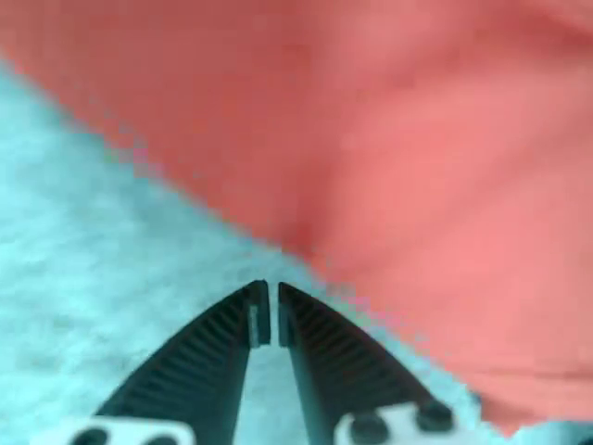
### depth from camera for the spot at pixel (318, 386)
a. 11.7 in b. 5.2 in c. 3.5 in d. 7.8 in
c

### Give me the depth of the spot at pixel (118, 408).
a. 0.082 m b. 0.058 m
a

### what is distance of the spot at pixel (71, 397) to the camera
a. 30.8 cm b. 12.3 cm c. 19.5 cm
c

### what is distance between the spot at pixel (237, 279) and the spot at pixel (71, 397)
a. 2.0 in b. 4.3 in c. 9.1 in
b

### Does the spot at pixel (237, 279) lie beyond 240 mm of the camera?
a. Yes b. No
b

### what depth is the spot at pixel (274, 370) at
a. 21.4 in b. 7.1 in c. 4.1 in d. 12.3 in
b

